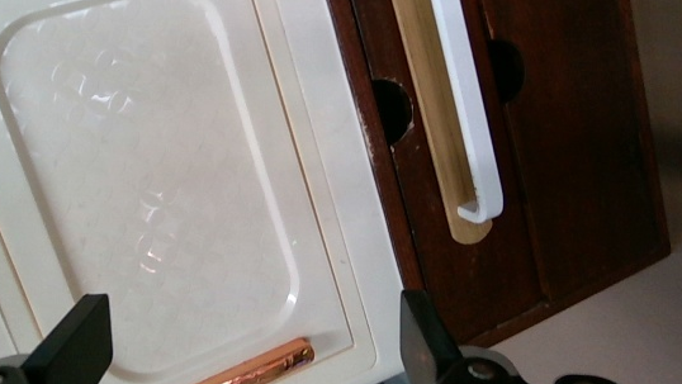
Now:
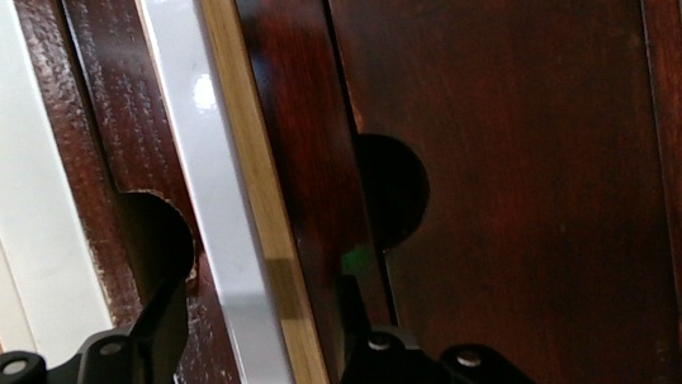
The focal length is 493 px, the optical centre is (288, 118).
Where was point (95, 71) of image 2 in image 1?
[361, 10]
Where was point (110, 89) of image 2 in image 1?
[369, 20]
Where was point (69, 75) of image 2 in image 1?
[347, 12]
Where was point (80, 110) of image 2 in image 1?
[354, 32]
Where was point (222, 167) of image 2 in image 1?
[464, 42]
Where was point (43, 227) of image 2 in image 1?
[330, 103]
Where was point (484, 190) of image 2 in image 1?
[549, 67]
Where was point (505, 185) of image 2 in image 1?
[558, 63]
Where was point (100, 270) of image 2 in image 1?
[365, 126]
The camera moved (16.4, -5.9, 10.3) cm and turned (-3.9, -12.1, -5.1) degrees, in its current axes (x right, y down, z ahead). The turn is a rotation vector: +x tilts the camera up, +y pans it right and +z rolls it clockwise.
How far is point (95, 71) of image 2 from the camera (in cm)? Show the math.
Match in image 1: (361, 10)
Lens distortion: small
Without the rotation = (361, 10) rotated by (3.9, 12.1, 5.1) degrees = (487, -21)
Parallax in x = 487 - 95 = 392 px
Pixels from centre = 487 - 288 = 199 px
Depth = (focal length · move right - pixels from centre · move ahead) / parallax = (493 · 16.4 - 199 · 10.3) / 392 = (8085.2 - 2049.7) / 392 = 6035.5 / 392 = 15.4 cm
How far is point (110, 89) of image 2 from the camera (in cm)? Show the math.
Match in image 1: (369, 20)
Lens distortion: small
Without the rotation = (369, 20) rotated by (3.9, 12.1, 5.1) degrees = (495, -10)
Parallax in x = 495 - 110 = 385 px
Pixels from centre = 495 - 288 = 207 px
Depth = (focal length · move right - pixels from centre · move ahead) / parallax = (493 · 16.4 - 207 · 10.3) / 385 = (8085.2 - 2132.1) / 385 = 5953.1 / 385 = 15.5 cm
